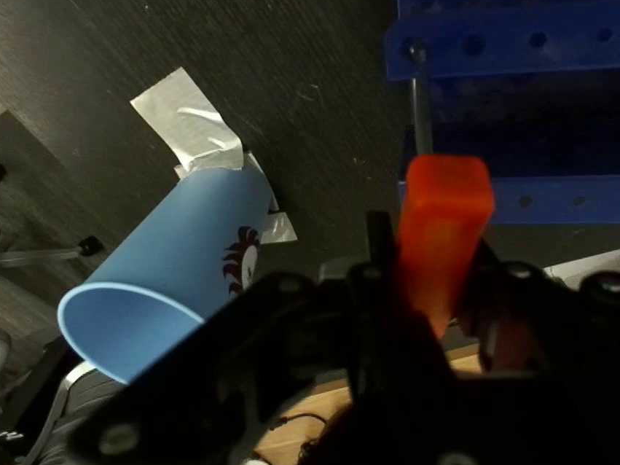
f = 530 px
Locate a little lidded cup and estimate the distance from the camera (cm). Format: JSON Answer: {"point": null, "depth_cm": null}
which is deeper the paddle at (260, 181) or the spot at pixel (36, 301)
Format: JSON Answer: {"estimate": null}
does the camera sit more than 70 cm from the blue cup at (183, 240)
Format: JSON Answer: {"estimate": false}
